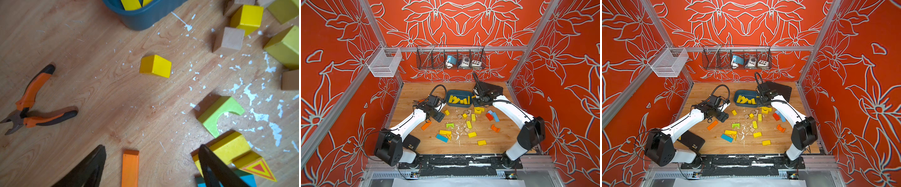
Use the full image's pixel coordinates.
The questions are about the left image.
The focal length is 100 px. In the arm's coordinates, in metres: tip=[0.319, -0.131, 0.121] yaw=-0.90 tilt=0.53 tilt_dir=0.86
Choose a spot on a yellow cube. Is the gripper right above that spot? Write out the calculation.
Yellow cube: at (155, 66)
Where the gripper would land: (157, 122)
Error right in the image ~ -0.001 m
Error up in the image ~ 0.092 m
Image right, in the arm's axes = (cos(yaw), sin(yaw)) = (cos(-0.90), sin(-0.90)) = (0.622, -0.783)
Image up, in the arm's axes = (-sin(yaw), cos(yaw)) = (0.783, 0.622)
Move = error right * image right + error up * image up = -0.001 * (0.622, -0.783) + 0.092 * (0.783, 0.622) = (0.071, 0.058) m
Target = tip + move = (0.319, -0.131) + (0.071, 0.058) = (0.390, -0.073) m
Distance to move = sqrt(0.071**2 + 0.058**2) = 0.092 m
Lined up (within 0.02 m)? 0.092 >= 0.02, so no
